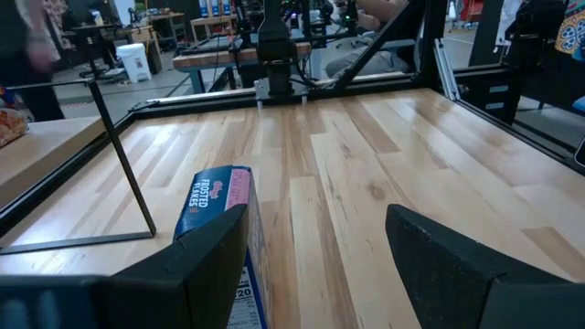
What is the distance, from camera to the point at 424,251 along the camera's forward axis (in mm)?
80

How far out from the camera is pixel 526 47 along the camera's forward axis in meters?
0.692

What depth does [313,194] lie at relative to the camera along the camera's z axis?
0.385 m

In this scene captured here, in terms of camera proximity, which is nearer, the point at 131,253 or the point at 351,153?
the point at 131,253

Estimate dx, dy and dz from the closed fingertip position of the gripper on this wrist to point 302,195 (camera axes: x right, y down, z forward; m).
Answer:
(0.000, 0.017, 0.275)

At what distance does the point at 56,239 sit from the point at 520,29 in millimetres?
962

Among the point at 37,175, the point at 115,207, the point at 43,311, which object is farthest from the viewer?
the point at 115,207

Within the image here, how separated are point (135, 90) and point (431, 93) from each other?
454.9 centimetres

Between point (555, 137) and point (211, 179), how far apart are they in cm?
259.5

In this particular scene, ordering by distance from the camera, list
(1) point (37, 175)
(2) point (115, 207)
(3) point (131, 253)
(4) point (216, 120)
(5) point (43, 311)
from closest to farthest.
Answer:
1. (5) point (43, 311)
2. (1) point (37, 175)
3. (3) point (131, 253)
4. (2) point (115, 207)
5. (4) point (216, 120)

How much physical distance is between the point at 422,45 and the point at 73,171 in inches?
30.24

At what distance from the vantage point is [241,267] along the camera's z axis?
0.313ft

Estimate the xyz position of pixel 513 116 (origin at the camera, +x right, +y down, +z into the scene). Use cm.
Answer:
(56.9, -13.2, 76.2)

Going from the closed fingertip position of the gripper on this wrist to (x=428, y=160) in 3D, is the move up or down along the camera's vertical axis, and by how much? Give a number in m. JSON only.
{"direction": "up", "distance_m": 0.029}

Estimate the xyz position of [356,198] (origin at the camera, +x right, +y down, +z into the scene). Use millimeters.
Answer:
(76, 39, 368)

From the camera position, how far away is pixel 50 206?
0.419 meters

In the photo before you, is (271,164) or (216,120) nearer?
(271,164)

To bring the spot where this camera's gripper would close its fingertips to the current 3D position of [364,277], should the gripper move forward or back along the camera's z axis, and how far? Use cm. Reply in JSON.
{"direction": "forward", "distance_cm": 15.6}

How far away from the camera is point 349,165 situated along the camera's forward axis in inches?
17.29

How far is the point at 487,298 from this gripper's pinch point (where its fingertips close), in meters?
0.059

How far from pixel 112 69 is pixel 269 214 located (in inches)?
203.52

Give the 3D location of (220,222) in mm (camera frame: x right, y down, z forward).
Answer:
(-22, 16, 87)

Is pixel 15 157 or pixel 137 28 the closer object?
pixel 15 157

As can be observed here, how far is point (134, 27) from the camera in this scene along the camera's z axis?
413.9 centimetres

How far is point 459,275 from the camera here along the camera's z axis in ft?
0.219

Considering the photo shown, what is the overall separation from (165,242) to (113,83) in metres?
5.369

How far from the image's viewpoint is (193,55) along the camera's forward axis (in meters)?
1.667
